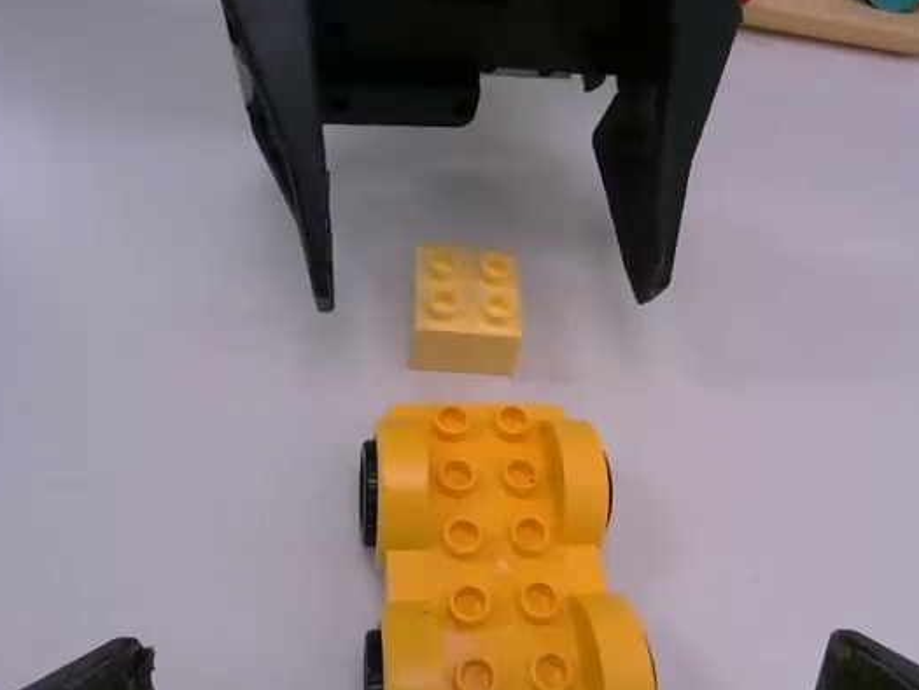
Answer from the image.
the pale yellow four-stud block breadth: 3.1 cm.
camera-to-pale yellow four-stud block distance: 20.4 cm.
